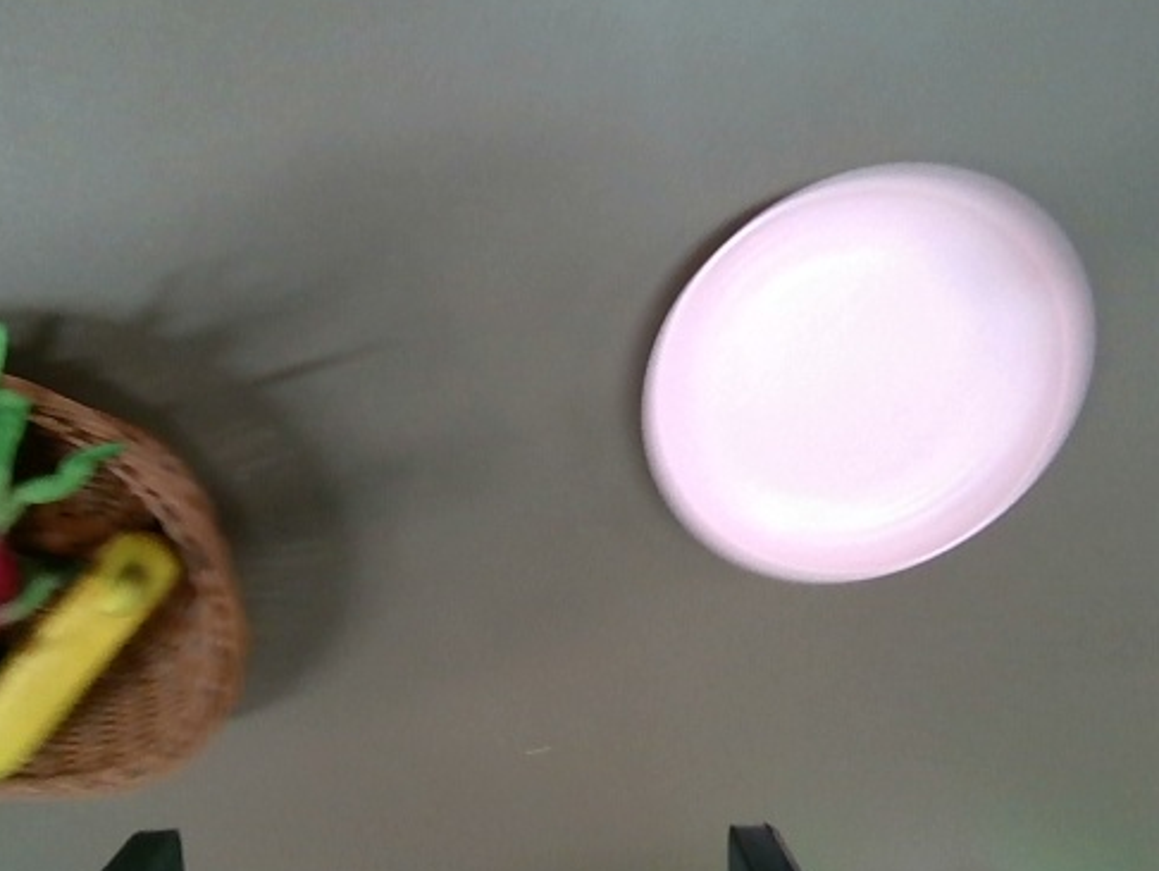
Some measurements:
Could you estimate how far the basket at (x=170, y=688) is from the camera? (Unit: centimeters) 49.4
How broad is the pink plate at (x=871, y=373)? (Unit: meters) 0.212
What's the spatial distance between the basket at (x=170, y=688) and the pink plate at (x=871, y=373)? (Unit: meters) 0.393
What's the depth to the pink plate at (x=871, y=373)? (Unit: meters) 0.435
